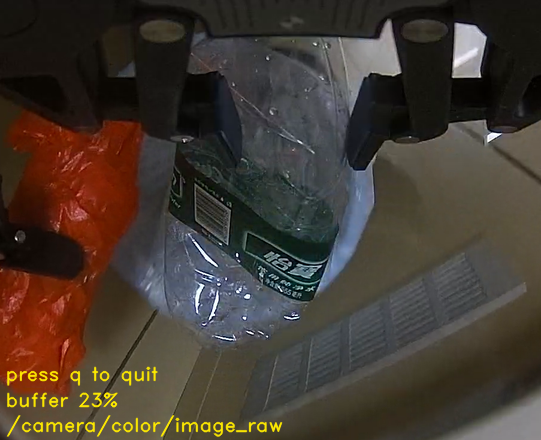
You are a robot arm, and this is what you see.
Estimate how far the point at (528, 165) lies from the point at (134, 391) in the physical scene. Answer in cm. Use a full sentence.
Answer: From the point at (134, 391) to the point at (528, 165) it is 42.0cm.
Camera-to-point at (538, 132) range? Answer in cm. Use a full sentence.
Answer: The estimated depth of the point at (538, 132) from the camera is 40.2cm.
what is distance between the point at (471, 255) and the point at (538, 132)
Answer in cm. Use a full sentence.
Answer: The distance from the point at (471, 255) to the point at (538, 132) is 19.9cm.
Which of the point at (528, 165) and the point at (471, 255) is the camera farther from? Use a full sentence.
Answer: Out of the point at (528, 165) and the point at (471, 255), the one further from the camera is the point at (528, 165).
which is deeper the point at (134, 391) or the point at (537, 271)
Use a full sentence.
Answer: Between the point at (134, 391) and the point at (537, 271), the greater distance from the camera belongs to the point at (134, 391).
